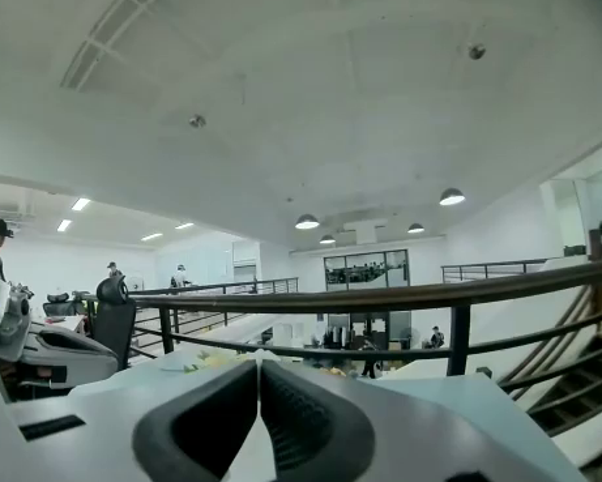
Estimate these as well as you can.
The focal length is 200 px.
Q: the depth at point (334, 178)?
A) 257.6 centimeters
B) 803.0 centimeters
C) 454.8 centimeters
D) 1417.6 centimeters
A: C) 454.8 centimeters
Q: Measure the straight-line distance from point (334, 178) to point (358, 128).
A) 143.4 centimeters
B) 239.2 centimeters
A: A) 143.4 centimeters
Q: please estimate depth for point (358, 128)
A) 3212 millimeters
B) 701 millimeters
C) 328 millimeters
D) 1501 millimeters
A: A) 3212 millimeters
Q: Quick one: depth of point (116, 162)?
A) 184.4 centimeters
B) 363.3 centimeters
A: A) 184.4 centimeters
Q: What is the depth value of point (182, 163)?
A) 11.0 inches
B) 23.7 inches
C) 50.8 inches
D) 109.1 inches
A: D) 109.1 inches
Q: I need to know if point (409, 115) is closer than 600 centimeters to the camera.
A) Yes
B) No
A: A) Yes
